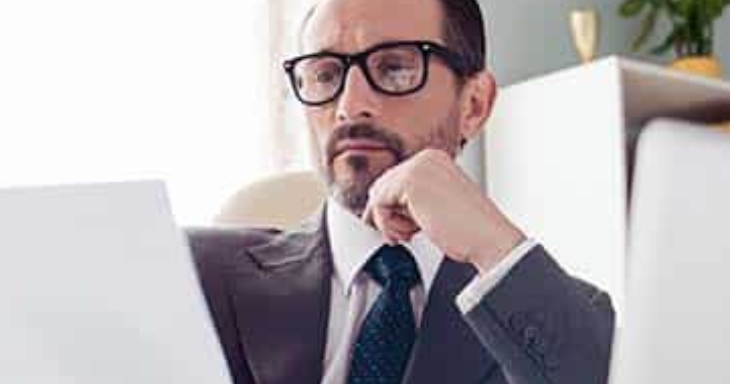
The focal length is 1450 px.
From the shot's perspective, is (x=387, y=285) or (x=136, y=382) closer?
(x=136, y=382)

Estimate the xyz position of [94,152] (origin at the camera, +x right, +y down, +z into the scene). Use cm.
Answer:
(-60, -9, 318)

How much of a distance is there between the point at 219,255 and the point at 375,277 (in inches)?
6.7

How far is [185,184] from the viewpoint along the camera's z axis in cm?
333

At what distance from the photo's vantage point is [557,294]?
48.3 inches

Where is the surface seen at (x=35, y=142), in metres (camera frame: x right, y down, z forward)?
(-0.71, -0.11, 3.10)

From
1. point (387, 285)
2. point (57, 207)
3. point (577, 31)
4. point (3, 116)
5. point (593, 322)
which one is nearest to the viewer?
point (57, 207)

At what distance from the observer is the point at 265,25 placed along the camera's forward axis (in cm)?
356

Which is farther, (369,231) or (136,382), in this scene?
(369,231)

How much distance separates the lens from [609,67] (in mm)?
3364

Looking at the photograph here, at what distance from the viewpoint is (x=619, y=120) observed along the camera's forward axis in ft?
10.9

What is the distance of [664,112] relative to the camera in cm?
382

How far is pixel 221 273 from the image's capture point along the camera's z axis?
1.54 metres

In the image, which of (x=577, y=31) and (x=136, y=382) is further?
(x=577, y=31)

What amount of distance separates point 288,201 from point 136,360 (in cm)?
125

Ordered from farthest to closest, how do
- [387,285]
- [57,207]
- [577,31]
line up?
[577,31] > [387,285] > [57,207]

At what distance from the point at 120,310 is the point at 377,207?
676 mm

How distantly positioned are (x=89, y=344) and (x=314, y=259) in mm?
851

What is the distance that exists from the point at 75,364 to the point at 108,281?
0.06m

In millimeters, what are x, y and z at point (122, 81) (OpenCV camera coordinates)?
(-546, -248, 3255)

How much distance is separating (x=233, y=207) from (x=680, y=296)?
56.2 inches

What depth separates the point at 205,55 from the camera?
11.2 feet

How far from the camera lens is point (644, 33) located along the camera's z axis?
394cm
